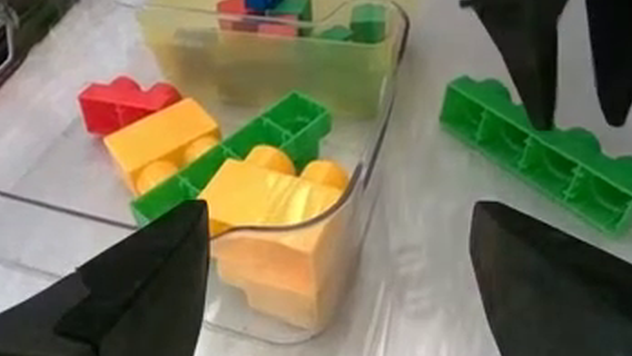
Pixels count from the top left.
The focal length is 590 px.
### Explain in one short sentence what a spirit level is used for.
A spirit level is used to check whether a surface is perfectly horizontal or vertical.

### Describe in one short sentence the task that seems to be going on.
A gripper seems to be picking up toy bricks to sort them into clear containers.

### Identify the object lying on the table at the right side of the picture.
It is a long plastic toy building brick lying on its side.

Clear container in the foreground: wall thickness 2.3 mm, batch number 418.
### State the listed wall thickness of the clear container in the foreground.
2.3 mm

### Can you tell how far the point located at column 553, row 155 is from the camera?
34.6 centimetres.

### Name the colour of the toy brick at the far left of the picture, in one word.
Red

